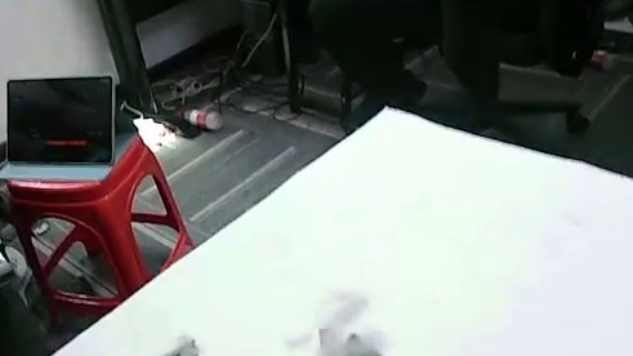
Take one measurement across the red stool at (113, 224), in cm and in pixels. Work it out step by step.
Actual size ≈ 39.3 cm
Opposite edges: (27, 259), (174, 200)
Size in pixels = √((174 - 27)² + (259 - 200)²) = 158 px
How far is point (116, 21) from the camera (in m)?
2.117
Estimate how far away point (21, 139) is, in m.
1.308
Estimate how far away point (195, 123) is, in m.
2.248
